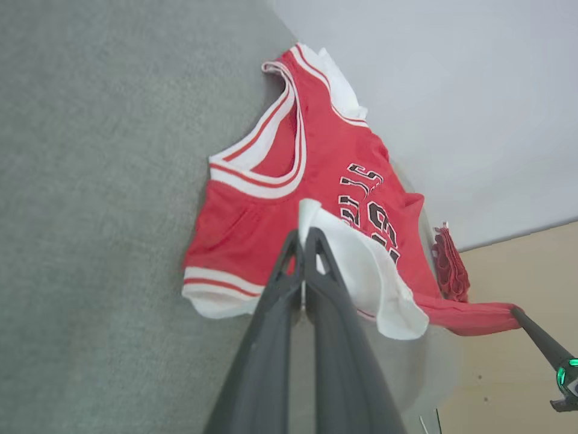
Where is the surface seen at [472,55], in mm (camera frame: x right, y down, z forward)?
(402, -355, 623)

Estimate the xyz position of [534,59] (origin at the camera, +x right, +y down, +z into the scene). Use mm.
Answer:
(560, -362, 635)

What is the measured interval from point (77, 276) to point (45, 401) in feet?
0.18

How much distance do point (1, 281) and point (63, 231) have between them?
0.03m

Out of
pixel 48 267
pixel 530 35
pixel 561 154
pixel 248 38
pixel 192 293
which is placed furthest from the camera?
pixel 561 154

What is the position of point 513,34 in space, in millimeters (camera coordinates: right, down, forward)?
(471, -385, 589)

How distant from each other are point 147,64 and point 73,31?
4.8 cm

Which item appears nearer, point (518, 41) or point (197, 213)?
point (197, 213)

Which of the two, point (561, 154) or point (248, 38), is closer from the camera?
point (248, 38)

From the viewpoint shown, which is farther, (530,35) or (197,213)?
(530,35)

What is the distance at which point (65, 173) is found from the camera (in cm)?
15.5

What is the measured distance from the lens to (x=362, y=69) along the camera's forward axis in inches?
25.24

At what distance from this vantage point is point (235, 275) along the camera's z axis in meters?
0.21

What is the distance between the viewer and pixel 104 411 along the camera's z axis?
0.14 m

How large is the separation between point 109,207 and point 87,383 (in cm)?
9.0

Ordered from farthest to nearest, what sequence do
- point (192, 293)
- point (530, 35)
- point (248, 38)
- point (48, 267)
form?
1. point (530, 35)
2. point (248, 38)
3. point (192, 293)
4. point (48, 267)

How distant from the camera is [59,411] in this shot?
0.12 m

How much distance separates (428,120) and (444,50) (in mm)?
184

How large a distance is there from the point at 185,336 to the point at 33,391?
0.242ft

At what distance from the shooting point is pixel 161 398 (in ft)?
0.51

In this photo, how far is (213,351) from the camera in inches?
7.35

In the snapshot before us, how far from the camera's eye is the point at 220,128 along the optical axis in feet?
0.85

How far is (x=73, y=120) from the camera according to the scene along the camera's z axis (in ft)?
0.54
